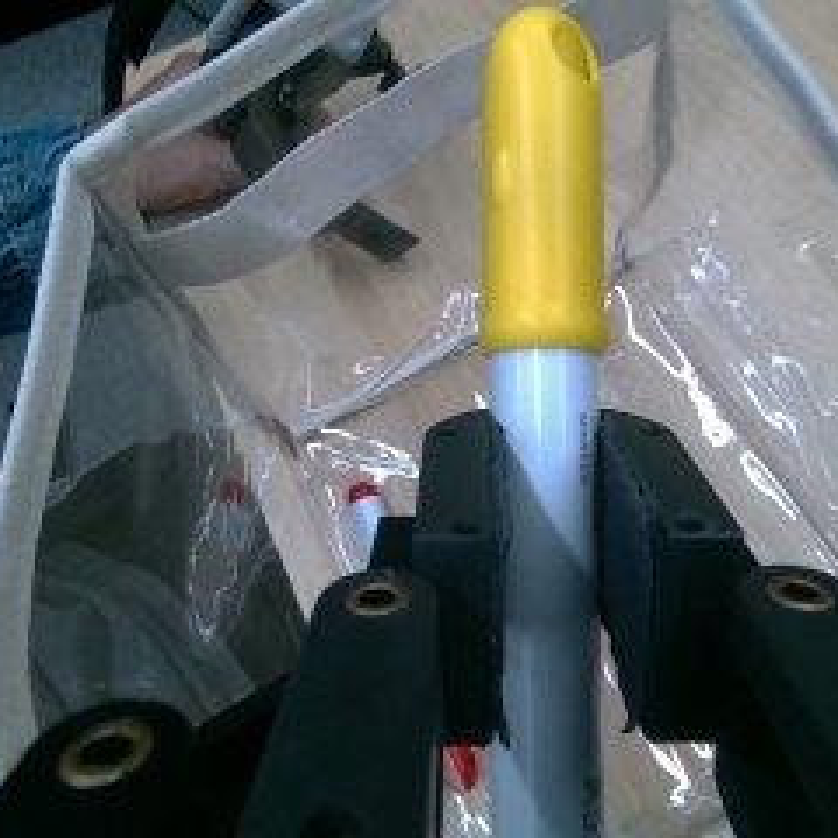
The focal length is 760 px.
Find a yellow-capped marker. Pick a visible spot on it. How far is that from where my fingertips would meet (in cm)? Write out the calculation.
Where the fingertips would meet: pixel (540, 463), depth ≈ 11.2 cm
Yellow-capped marker: pixel (539, 85), depth ≈ 11.6 cm
Forward = object depth - fingertip depth = 11.6 - 11.2 = 0.4 cm
Right of the fingertips ≈ 0.0 cm
Down from the fingertips ≈ -5.8 cm
Straight-line distance = √(forward² + right² + down²) = √(0.4² + 0.0² + (-5.8)²) = 5.8 cm
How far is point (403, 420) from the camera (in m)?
0.367
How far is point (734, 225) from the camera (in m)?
0.397
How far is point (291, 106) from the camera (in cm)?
36.3
